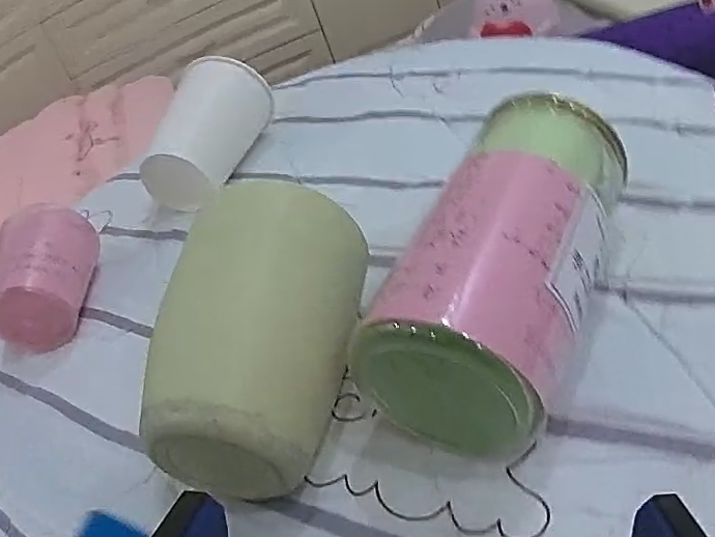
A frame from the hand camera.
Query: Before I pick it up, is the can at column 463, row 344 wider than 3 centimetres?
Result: yes
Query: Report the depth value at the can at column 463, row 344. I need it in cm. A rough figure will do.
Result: 18
